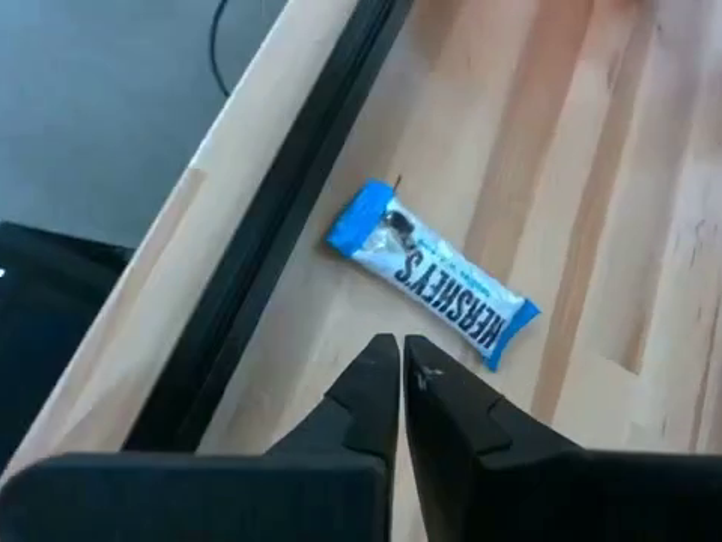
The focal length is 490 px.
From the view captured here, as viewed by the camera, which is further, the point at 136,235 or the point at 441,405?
the point at 136,235

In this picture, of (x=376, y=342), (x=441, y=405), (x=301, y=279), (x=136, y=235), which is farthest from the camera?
(x=136, y=235)

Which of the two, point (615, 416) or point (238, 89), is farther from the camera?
point (615, 416)

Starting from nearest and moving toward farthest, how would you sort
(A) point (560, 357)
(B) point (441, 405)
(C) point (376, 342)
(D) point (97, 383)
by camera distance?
(B) point (441, 405) < (C) point (376, 342) < (D) point (97, 383) < (A) point (560, 357)

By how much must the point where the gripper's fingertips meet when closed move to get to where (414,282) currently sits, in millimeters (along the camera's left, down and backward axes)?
(-11, -16, -77)

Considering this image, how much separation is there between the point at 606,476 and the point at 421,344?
64 mm

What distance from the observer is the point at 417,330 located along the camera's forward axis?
197mm

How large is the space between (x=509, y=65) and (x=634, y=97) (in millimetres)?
85

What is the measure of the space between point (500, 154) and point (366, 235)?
8.7 centimetres

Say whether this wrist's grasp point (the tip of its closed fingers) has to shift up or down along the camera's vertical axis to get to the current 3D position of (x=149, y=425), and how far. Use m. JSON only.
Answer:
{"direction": "down", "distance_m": 0.025}

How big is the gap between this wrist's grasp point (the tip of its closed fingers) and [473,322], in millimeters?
90

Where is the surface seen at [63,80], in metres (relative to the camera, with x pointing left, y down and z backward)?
(0.597, -0.382, -0.971)

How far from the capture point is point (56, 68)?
3.180 feet

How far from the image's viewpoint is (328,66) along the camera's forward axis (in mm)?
183

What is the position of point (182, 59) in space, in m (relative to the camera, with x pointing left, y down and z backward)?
(0.391, -0.463, -1.065)

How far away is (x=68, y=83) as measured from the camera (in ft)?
3.191

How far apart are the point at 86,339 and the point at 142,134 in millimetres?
977

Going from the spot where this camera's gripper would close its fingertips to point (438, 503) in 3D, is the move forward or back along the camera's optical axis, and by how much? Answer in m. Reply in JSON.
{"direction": "back", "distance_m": 0.035}

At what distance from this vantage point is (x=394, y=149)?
20.8 centimetres

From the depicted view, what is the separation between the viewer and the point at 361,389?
7.6 centimetres

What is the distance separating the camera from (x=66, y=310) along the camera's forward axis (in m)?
0.458

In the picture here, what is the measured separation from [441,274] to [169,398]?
0.105m

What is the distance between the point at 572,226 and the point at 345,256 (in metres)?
0.120

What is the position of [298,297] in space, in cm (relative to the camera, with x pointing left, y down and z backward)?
(2.3, 1.0, -18.2)

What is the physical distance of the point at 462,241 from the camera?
8.36 inches

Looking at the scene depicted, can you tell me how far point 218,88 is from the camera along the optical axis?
108.1 cm

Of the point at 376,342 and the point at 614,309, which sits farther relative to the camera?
the point at 614,309
